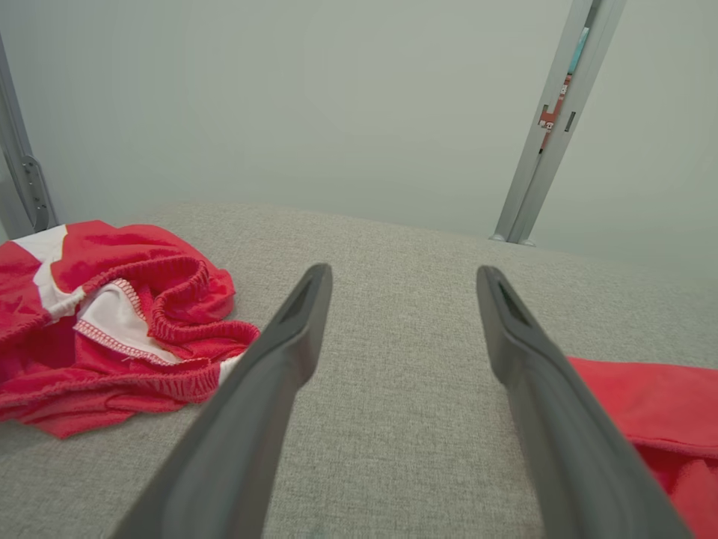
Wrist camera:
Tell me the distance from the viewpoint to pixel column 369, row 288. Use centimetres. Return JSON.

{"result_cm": 31.2}

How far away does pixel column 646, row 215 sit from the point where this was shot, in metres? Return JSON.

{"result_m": 0.670}

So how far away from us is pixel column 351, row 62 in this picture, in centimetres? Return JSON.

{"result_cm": 60.4}

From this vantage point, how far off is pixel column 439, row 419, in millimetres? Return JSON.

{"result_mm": 215}

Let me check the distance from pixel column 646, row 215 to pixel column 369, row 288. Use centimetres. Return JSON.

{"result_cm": 67.8}

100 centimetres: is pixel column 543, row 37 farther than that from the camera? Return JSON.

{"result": false}

